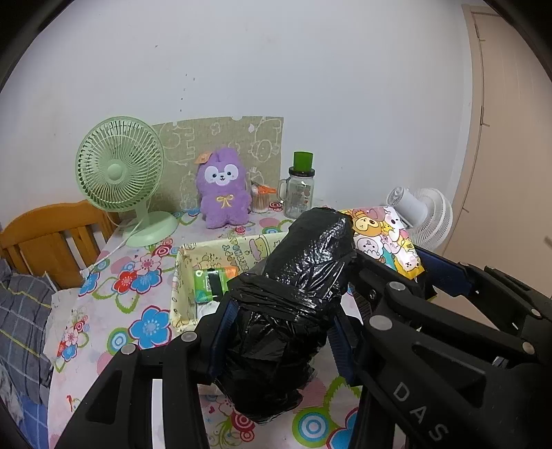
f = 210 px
**Question:** Where in the image do you see the green packet, and how far from the camera (in centimeters)?
**Answer:** 206,282, 31.3 cm

**Question:** Give a pixel on a pale printed fabric box, and its distance along the optical axis in centimeters.
**Answer:** 182,276, 27.1 cm

**Question:** is there a mint-green fan here
Yes or no?
**Answer:** yes

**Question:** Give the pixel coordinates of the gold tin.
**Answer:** I'd need a view that shows the gold tin, and this one doesn't.

